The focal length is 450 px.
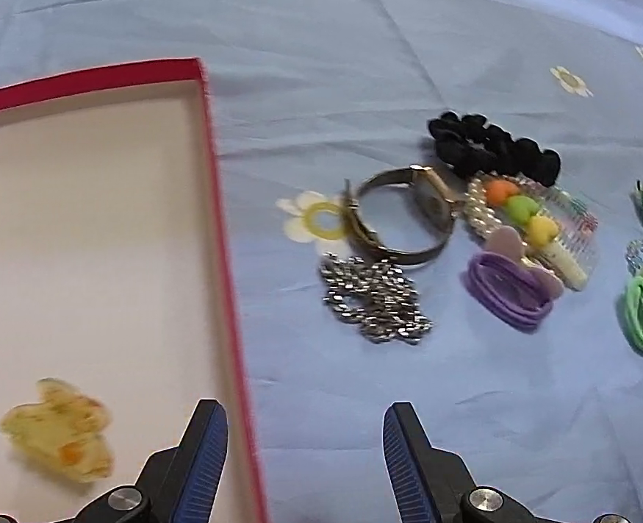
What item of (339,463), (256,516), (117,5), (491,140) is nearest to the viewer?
(256,516)

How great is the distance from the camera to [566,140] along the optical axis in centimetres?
32.5

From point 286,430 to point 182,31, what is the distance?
31.5cm

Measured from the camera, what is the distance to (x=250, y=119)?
0.906 feet

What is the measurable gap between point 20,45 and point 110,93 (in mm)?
149

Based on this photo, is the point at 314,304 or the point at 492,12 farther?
the point at 492,12

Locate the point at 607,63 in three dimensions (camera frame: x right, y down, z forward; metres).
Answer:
(0.356, -0.254, 0.446)

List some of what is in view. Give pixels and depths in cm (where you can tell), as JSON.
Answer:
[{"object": "watch", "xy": [403, 215], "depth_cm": 24.8}, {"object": "red tray", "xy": [212, 212]}, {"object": "black scrunchie", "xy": [494, 150], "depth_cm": 26.0}, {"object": "purple hair tie", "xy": [512, 285]}, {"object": "silver chain", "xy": [377, 303]}]

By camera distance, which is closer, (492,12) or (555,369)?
(555,369)

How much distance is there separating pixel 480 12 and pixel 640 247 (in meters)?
0.313

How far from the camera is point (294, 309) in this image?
20.5 cm

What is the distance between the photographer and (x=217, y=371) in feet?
0.593

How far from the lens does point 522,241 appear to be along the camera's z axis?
21.6 cm

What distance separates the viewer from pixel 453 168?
27.6cm

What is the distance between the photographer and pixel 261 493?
13.2 centimetres

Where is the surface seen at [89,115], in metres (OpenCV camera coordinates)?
(-0.151, -0.099, 0.261)

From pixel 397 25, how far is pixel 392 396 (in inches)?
13.10

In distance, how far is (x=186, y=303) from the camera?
0.649 feet
